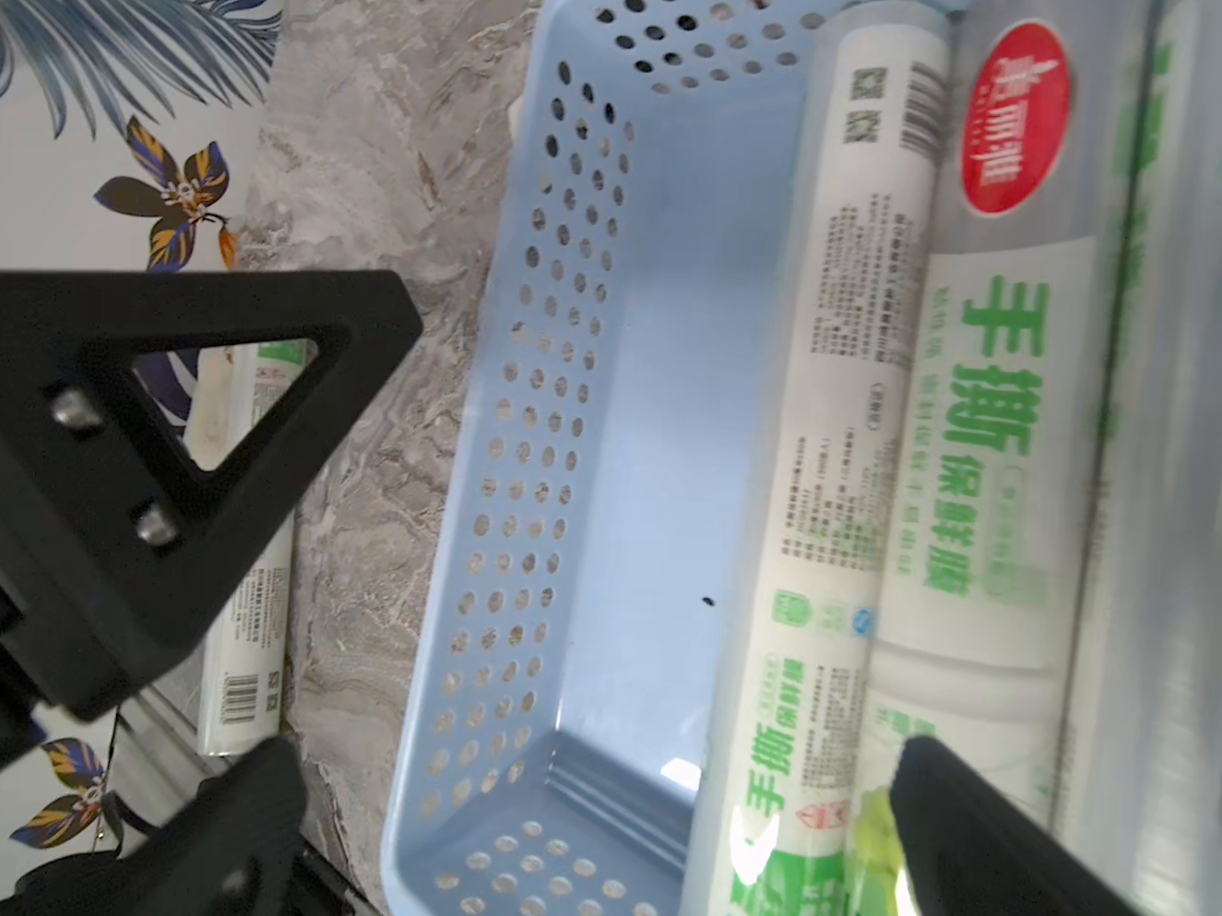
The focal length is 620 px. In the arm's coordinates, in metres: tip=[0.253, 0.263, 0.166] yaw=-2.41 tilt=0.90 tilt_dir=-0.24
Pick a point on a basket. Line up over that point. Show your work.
Basket: pixel (592, 520)
Going straight down, the gripper lands at: (835, 688)
Gap right in the image ≈ -0.122 m
Gap up in the image ≈ 0.056 m
Image right, in the arm's axes = (cos(yaw), sin(yaw)) = (cos(-2.41), sin(-2.41)) = (-0.744, -0.668)
Image up, in the arm's axes = (-sin(yaw), cos(yaw)) = (0.668, -0.744)
Move = gap right × image right + gap up × image up = -0.122 × (-0.744, -0.668) + 0.056 × (0.668, -0.744) = (0.128, 0.040) m
Target = tip + move = (0.253, 0.263) + (0.128, 0.040) = (0.381, 0.303) m
Length of the move = √(0.128² + 0.040²) = 0.134 m
Lined up already (within 0.02 m)? 0.134 ≥ 0.02, so no
